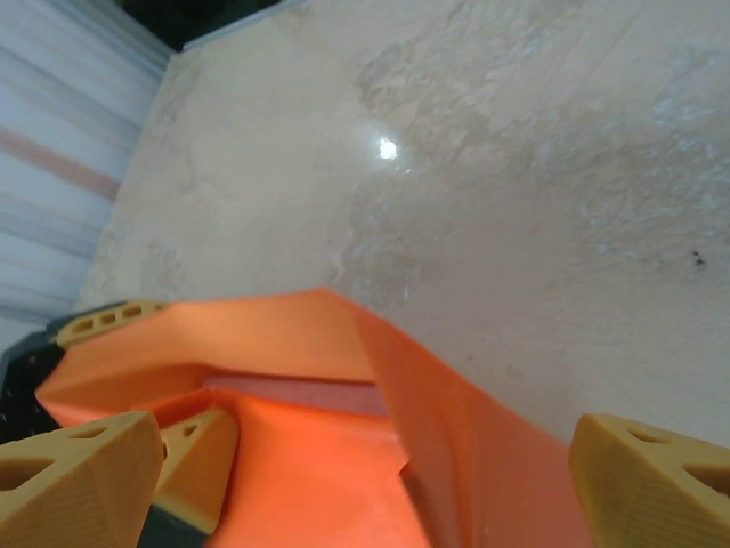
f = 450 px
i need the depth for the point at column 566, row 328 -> 0.272 m
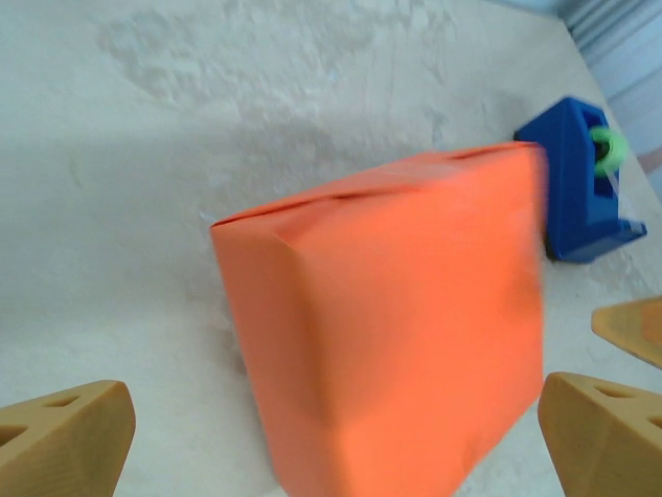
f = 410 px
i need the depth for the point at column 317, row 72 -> 0.344 m
